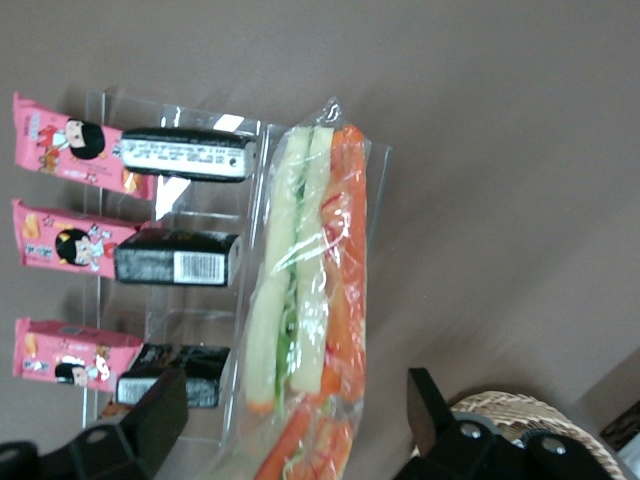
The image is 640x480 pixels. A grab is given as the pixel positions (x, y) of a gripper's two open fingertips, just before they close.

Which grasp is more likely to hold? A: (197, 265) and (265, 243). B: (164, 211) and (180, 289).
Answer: B

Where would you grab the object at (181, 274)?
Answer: [[180, 293], [194, 209]]

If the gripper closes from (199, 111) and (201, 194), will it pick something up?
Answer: Yes

